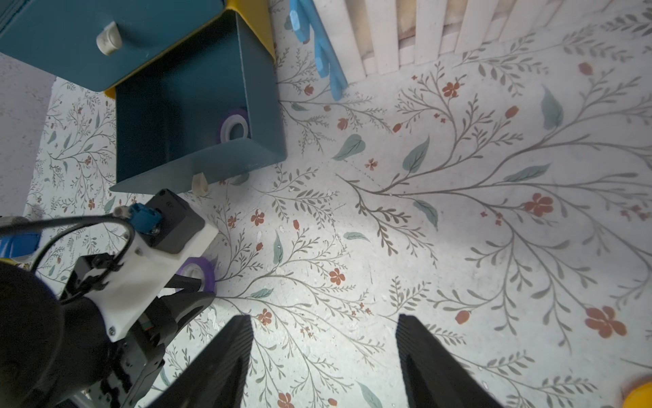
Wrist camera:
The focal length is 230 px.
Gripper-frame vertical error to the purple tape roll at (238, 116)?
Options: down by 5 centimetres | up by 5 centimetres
up by 5 centimetres
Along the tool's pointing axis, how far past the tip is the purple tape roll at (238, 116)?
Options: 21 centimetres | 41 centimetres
21 centimetres
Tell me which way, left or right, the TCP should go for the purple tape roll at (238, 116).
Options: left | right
left
